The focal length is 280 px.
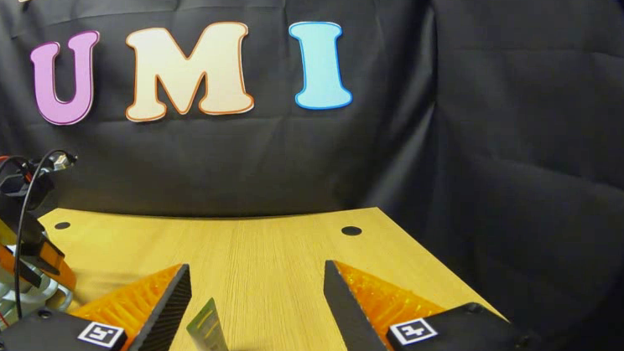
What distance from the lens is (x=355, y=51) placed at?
753 mm

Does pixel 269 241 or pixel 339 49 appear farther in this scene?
pixel 339 49

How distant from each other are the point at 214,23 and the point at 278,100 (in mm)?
340

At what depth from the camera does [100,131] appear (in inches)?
24.09

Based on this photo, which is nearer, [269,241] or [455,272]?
[269,241]

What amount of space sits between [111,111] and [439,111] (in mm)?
1078

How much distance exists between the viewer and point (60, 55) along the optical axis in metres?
0.503

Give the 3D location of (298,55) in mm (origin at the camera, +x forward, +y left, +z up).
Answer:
(721, 29, 398)

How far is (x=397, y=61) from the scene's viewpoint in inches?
30.78

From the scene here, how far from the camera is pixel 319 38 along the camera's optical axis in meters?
0.716

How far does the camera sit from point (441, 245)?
86.9 centimetres

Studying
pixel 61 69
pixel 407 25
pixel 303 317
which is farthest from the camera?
pixel 407 25

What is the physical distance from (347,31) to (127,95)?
723 mm

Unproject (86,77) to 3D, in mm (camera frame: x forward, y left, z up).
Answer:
(550, 672, 328)

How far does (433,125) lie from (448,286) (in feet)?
2.067

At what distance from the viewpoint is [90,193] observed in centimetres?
64.7

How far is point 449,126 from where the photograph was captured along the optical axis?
83.2cm

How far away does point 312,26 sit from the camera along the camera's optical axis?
0.705 meters

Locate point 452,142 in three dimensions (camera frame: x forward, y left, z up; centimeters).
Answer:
(82.6, -48.5, 11.0)

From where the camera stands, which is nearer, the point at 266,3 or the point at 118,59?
the point at 118,59

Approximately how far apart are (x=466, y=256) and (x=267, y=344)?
28.98 inches

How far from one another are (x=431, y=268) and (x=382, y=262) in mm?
114

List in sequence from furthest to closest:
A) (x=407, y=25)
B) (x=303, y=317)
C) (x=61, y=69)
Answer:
1. (x=407, y=25)
2. (x=61, y=69)
3. (x=303, y=317)
